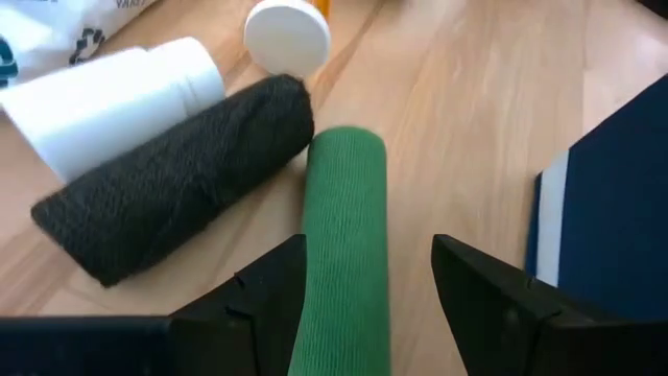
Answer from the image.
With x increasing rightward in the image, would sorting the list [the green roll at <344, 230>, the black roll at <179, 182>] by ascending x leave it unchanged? no
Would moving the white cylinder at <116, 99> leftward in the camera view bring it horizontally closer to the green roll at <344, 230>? no
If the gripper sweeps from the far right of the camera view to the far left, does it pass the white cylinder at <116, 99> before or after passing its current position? after
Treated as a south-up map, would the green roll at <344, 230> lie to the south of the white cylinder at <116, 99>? no
